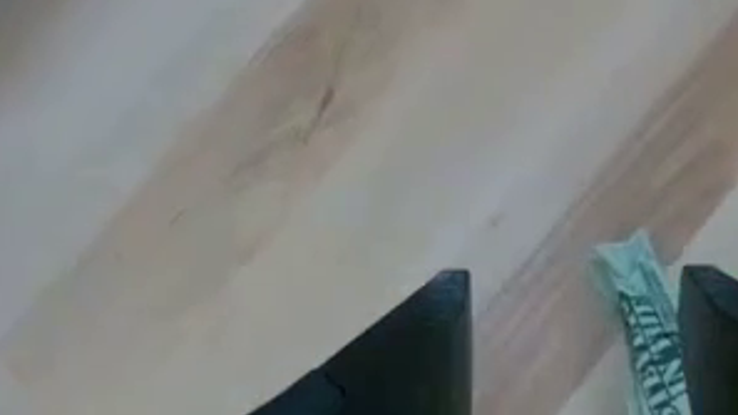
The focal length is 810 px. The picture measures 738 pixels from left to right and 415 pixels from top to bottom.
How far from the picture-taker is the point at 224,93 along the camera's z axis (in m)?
0.241

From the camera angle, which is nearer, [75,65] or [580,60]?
[580,60]

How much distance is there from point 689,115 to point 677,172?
0.016 m

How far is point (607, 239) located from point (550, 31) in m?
0.060

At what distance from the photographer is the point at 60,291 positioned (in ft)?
0.788

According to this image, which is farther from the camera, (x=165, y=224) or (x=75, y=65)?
(x=75, y=65)

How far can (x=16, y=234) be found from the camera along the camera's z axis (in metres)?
0.251

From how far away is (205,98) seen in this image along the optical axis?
243 mm

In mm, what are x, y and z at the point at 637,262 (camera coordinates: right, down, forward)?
(64, 13, 187)

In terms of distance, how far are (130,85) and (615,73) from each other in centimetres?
14.3

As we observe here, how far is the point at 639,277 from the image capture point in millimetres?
185

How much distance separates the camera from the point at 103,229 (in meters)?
0.242

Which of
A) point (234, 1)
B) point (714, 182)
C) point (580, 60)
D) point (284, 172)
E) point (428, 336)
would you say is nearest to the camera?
point (428, 336)

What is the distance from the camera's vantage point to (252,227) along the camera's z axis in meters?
0.226

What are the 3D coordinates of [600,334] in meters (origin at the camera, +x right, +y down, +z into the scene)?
(0.055, 0.030, 0.186)

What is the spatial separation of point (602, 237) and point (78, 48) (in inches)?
6.76

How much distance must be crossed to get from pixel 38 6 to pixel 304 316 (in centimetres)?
14.1

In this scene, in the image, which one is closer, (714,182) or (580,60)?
(714,182)

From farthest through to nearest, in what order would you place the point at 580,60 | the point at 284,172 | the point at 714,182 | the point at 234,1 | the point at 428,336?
the point at 234,1
the point at 284,172
the point at 580,60
the point at 714,182
the point at 428,336

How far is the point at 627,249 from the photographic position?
189 mm

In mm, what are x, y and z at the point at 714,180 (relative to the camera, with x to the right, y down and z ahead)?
(84, -6, 186)

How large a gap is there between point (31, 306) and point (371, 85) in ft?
0.368

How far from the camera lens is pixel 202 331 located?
22.2cm
